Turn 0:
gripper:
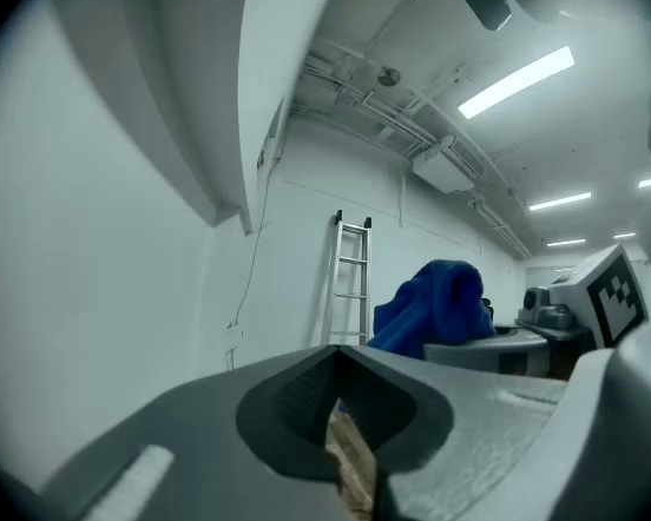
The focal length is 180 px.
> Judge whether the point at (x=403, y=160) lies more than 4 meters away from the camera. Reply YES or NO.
NO.
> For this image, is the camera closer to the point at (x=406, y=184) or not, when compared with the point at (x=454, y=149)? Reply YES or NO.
NO.
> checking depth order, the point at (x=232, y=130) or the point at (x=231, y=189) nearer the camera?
point at (x=232, y=130)
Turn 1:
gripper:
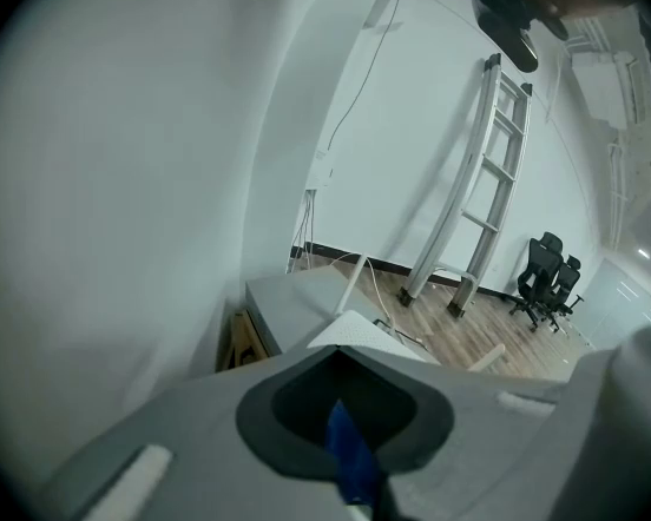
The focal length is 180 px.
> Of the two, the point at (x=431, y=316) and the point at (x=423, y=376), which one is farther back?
point at (x=431, y=316)
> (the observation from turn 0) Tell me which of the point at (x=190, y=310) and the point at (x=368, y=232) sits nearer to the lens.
point at (x=190, y=310)
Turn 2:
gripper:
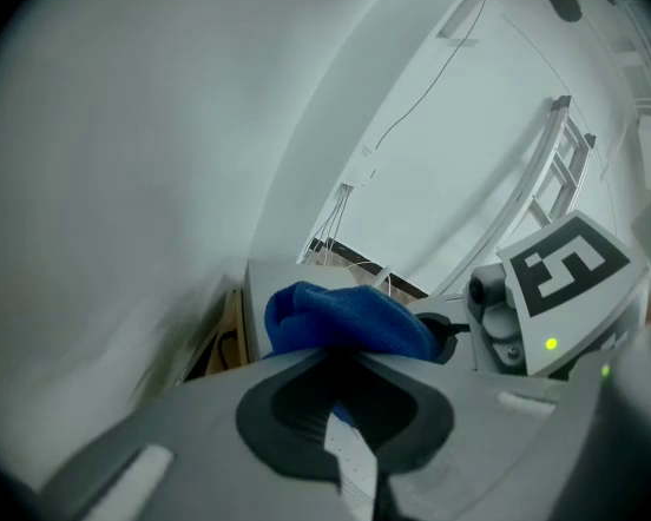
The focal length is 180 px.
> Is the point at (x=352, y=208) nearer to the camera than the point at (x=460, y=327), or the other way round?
point at (x=460, y=327)
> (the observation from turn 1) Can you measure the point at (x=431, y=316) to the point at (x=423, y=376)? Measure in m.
1.19
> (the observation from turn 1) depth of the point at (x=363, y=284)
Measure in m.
1.11
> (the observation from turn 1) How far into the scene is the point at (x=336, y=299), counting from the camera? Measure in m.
0.33
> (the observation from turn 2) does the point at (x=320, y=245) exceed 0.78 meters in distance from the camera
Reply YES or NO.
YES.
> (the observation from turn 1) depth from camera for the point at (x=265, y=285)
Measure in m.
0.32
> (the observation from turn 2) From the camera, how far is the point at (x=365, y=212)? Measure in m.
1.05
